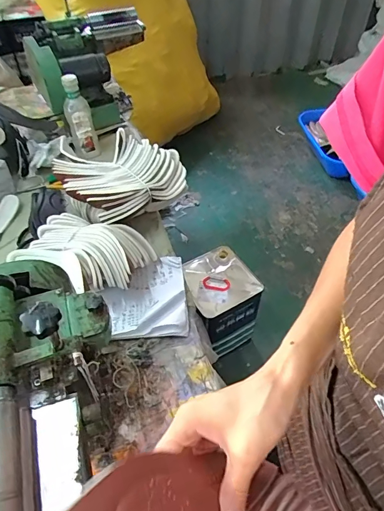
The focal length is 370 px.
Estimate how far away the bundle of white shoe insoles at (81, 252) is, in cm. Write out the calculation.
Edge pixels: (6, 260), (157, 256)
True size ≈ 31.5 cm
Apparent size = √((157 - 6)² + (260 - 256)²) = 151 px
Depth = focal length × true size / apparent size = 370 × 31.5 / 151 = 77.2 cm
